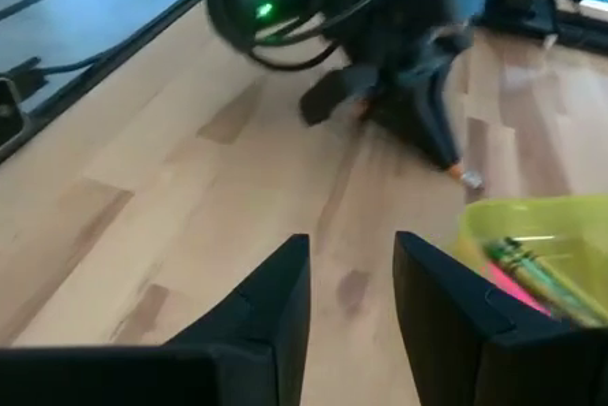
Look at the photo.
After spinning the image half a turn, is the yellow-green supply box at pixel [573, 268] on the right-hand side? no
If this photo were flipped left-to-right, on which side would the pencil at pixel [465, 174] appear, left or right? left
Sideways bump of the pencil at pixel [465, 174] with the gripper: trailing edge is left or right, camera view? left
